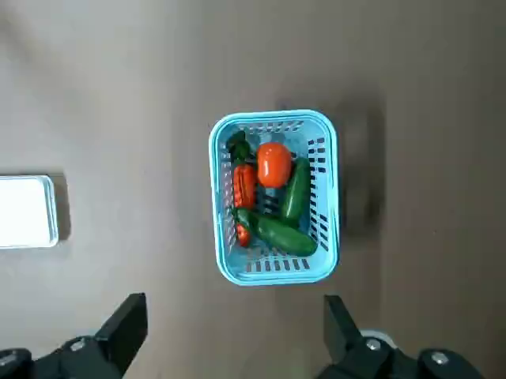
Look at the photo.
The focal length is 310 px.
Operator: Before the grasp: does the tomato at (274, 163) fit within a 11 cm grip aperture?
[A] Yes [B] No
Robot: [A]
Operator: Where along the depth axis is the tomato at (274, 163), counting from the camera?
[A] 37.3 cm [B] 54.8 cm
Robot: [B]
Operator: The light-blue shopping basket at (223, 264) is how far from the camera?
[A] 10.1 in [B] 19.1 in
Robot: [B]
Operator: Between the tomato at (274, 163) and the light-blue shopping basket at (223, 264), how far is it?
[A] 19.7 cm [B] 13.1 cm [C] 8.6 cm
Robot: [A]
